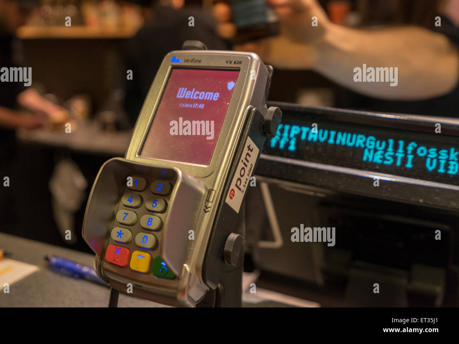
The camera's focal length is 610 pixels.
[request] distance camera pixel (450, 280)
(Unit: millimeters) Digits only.
[reply] 705
[request] distance camera the blue pen
(Unit: millimeters) Digits only.
[reply] 782
[request] distance camera pixel (202, 109)
(Unit: millimeters) Digits only.
[reply] 650
[request] distance camera pixel (351, 135)
(Unit: millimeters) Digits only.
[reply] 691
[request] distance camera pixel (298, 285)
(Unit: millimeters) Digits only.
[reply] 793
[request] Distance between the blue pen at (73, 269) and pixel (450, 280) please
(Unit: millimeters) Digits only.
[reply] 460
